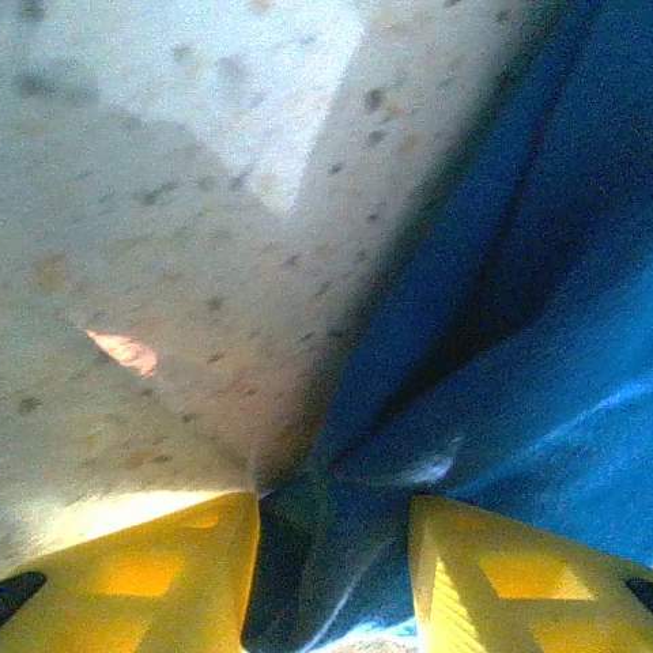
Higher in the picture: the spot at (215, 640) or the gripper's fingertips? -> the gripper's fingertips
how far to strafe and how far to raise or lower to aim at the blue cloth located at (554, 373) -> right by 3.3 centimeters, up by 3.1 centimeters
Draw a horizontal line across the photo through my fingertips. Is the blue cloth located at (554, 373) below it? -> no
